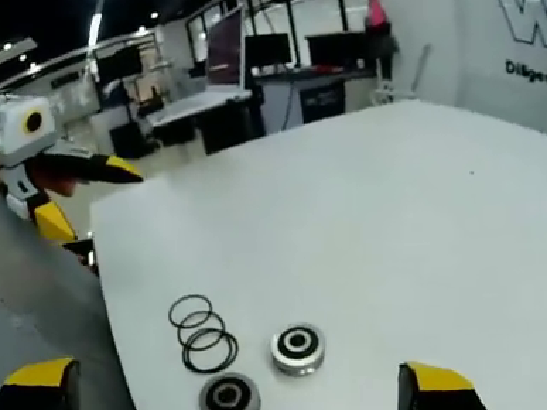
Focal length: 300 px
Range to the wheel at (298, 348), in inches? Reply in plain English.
The distance from the camera to the wheel at (298, 348) is 7.8 inches.
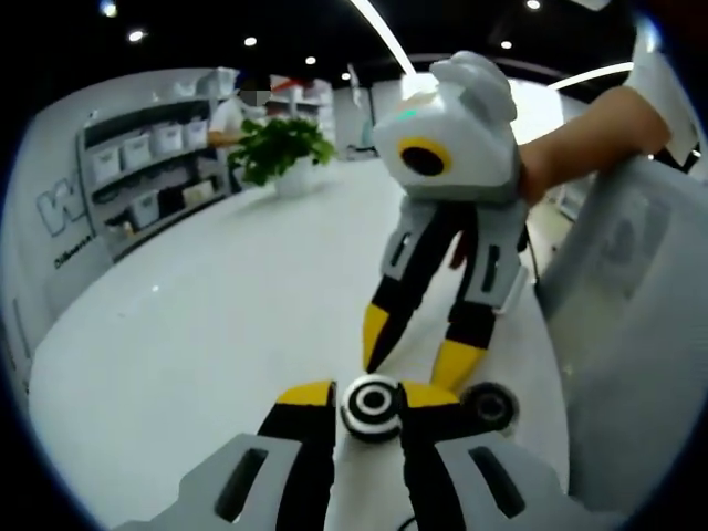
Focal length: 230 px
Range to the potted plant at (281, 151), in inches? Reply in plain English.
The distance from the camera to the potted plant at (281, 151) is 24.3 inches.
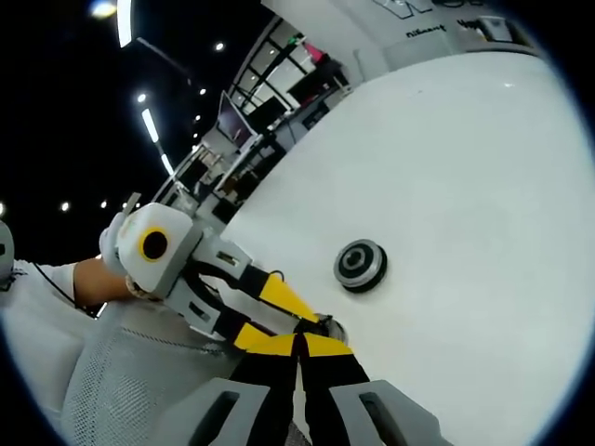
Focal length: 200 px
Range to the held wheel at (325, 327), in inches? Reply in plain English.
The distance from the camera to the held wheel at (325, 327) is 5.0 inches.
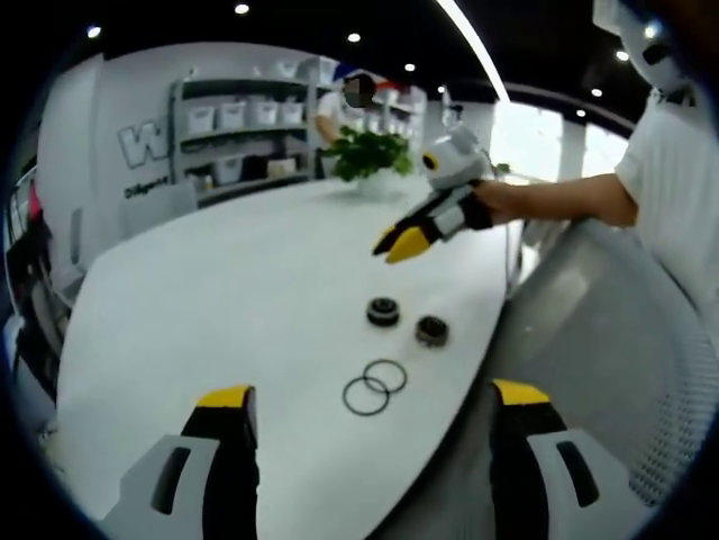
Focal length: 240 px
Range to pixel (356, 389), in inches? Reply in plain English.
The distance from the camera to pixel (356, 389) is 8.5 inches.
